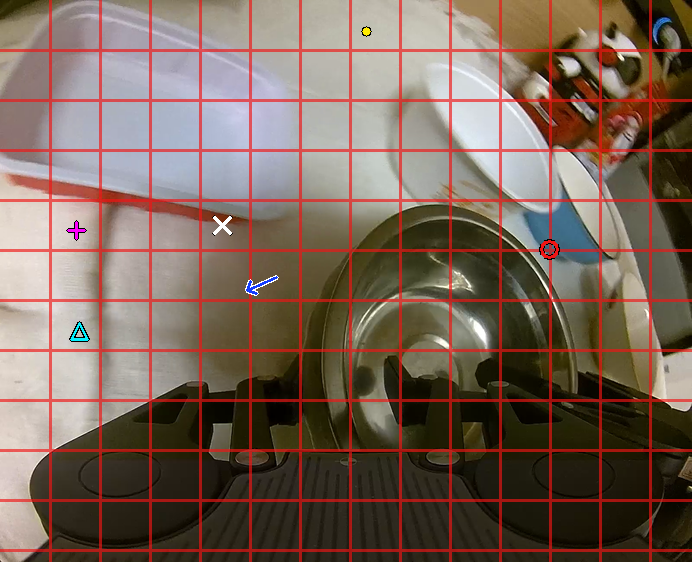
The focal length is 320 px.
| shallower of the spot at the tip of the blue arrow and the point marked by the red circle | The spot at the tip of the blue arrow |
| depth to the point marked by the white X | 182 mm |
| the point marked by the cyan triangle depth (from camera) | 125 mm |
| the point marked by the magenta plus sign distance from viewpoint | 128 mm |
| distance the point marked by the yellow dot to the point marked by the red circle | 288 mm |
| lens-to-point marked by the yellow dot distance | 244 mm |
